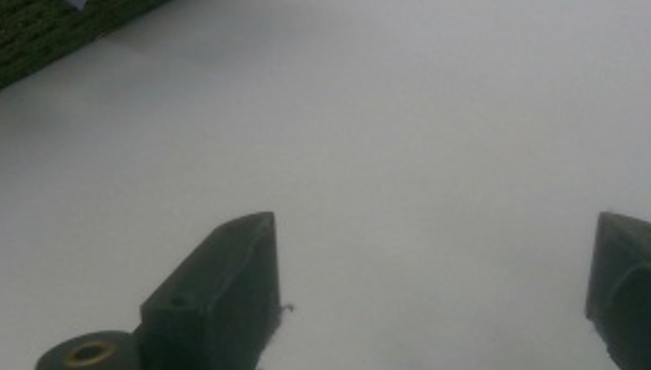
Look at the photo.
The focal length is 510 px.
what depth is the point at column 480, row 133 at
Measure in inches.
Approx. 8.9 in
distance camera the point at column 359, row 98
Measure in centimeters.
Approx. 26.4 cm
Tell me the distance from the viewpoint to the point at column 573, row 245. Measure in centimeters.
Approx. 17.1 cm
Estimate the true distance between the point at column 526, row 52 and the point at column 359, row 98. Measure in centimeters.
Approx. 9.4 cm
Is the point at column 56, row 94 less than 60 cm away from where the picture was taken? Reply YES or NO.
YES
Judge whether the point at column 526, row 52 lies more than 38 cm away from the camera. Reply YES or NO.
NO
